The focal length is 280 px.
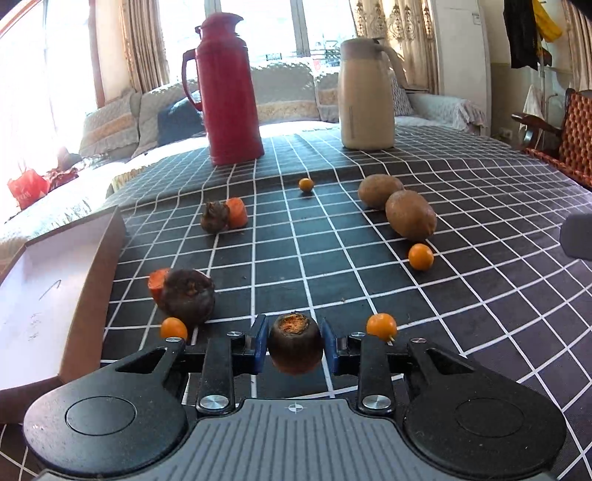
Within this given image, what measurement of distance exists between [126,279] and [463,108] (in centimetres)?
189.7

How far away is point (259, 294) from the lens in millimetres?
229

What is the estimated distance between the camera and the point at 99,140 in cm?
172.1

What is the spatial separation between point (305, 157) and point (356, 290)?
0.399m

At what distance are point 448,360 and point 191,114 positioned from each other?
1970 millimetres

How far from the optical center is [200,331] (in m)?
0.197

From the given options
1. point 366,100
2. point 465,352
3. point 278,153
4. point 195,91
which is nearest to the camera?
point 465,352

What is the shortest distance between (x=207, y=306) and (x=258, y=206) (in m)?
0.220

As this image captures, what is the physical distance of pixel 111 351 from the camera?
0.178m

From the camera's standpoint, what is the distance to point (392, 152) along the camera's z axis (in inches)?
21.06

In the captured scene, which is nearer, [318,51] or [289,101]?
[289,101]

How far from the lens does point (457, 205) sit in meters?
0.334

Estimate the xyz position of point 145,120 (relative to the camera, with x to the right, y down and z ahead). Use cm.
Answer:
(-118.1, -105.7, 173.6)

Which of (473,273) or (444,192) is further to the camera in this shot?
(444,192)

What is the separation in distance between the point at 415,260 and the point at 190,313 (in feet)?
0.626

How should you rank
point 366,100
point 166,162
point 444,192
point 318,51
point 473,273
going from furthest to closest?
1. point 318,51
2. point 166,162
3. point 366,100
4. point 444,192
5. point 473,273

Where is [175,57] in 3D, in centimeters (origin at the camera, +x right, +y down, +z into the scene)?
(-108.4, -178.2, 182.6)

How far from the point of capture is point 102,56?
5.276ft

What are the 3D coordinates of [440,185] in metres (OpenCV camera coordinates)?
(0.239, -0.117, 0.403)

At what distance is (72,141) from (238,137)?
287.9cm

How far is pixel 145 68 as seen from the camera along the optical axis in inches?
67.45

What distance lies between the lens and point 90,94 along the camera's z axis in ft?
5.993

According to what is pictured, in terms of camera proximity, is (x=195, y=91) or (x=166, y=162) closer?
(x=166, y=162)
